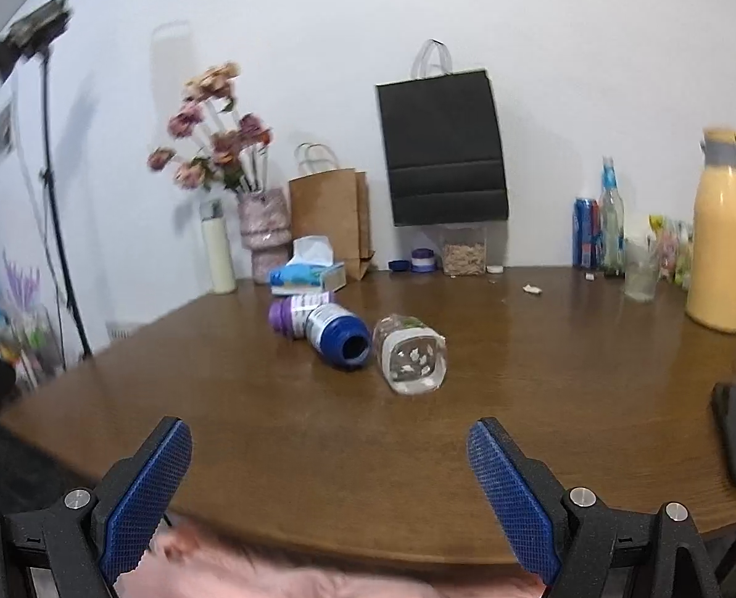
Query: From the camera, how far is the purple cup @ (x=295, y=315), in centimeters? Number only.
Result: 53.7
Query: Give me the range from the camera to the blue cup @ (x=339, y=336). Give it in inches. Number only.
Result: 17.1
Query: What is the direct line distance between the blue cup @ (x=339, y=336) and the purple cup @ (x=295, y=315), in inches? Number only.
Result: 4.9
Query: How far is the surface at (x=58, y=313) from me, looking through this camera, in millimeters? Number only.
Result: 1422
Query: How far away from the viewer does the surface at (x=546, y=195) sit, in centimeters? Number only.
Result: 82.2
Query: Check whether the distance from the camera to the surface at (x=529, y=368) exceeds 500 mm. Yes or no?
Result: No
